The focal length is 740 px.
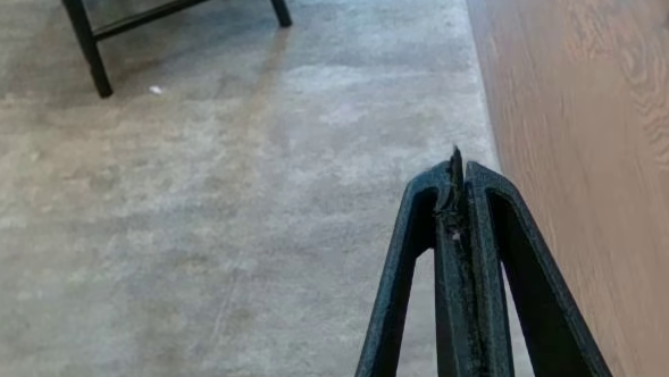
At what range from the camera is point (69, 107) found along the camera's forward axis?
1.526 meters

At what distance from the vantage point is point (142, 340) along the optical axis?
44.94 inches

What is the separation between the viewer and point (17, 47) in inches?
66.30

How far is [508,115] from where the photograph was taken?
134.8 cm

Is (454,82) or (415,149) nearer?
(415,149)

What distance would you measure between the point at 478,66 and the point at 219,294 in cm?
67.7

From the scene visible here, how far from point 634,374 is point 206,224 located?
28.61 inches

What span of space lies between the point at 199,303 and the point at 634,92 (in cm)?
87.1

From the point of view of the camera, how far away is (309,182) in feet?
4.279

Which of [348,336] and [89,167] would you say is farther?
[89,167]

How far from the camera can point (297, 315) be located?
112.8 centimetres

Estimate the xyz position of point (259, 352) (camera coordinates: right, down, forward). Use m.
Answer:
(-0.110, 0.247, 1.096)

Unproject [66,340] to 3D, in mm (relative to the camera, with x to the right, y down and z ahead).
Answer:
(-413, 238, 1162)

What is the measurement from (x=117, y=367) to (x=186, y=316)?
0.125 meters

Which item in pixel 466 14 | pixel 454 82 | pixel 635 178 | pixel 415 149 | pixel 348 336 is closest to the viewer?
pixel 348 336

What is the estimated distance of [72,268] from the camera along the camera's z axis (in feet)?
4.108

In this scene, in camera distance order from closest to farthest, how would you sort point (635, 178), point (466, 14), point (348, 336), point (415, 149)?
point (348, 336) → point (635, 178) → point (415, 149) → point (466, 14)

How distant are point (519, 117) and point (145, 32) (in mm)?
838

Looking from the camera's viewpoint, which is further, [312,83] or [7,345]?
[312,83]

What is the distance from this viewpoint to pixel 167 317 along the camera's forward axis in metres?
1.160

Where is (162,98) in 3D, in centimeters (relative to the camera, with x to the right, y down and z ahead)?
(-33.7, -17.6, 150.5)

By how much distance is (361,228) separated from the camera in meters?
1.219

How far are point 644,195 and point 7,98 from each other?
126.1cm
